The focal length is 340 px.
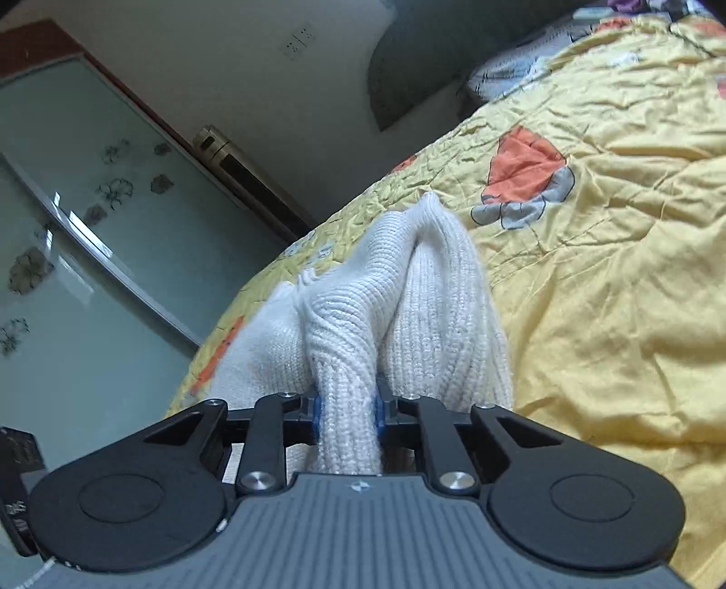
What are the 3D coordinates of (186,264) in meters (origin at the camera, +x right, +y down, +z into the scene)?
(-0.665, -0.150, 1.179)

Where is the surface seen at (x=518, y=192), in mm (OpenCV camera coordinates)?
(135, -94, 251)

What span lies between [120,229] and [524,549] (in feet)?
4.429

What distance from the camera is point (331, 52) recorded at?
1.076 meters

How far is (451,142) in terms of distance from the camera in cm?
49.5

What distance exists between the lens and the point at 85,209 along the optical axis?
0.887m

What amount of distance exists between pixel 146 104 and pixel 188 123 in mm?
302

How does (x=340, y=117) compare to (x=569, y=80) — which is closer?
(x=569, y=80)

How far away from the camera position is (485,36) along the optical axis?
912mm

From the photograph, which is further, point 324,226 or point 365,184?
point 365,184

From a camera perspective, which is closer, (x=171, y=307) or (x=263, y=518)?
(x=263, y=518)

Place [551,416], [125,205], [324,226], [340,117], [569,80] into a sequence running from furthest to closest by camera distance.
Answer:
[340,117] → [125,205] → [324,226] → [569,80] → [551,416]

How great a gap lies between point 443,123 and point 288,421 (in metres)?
1.387

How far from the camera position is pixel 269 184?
1314 mm

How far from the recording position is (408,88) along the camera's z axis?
3.675 feet

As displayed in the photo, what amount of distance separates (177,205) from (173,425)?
145.8cm

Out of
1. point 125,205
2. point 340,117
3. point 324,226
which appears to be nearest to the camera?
point 324,226

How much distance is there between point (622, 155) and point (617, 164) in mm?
15

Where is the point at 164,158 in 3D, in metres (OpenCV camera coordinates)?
(-0.906, -0.678, 1.277)

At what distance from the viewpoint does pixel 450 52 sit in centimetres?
99.0

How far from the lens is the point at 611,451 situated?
9.2cm

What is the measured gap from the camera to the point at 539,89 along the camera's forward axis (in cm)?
38.3

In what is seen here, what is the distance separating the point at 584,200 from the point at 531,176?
79 mm
